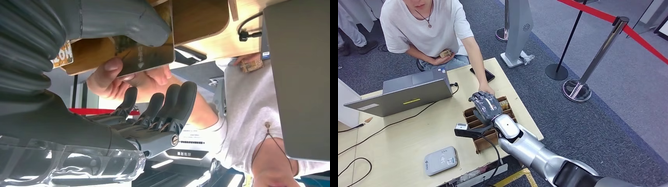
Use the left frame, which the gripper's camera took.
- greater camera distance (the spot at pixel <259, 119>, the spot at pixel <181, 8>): spot at pixel <259, 119>
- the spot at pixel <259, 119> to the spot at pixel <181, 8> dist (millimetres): 532
